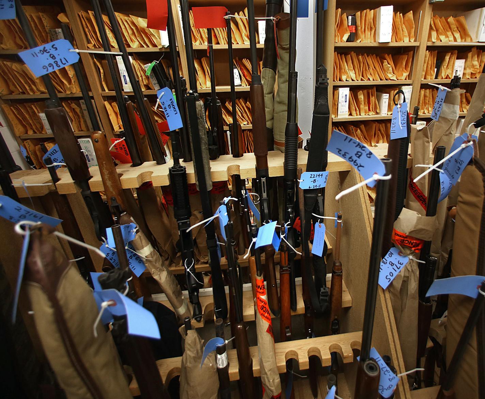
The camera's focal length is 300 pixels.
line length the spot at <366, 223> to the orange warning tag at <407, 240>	115 millimeters
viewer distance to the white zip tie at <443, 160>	619 millimeters
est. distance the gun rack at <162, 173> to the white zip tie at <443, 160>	675 millimeters
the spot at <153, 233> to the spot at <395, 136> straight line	777 millimeters
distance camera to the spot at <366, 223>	871 millimeters
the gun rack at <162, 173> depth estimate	854 millimeters
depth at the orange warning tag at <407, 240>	792 millimeters
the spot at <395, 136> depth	733 millimeters
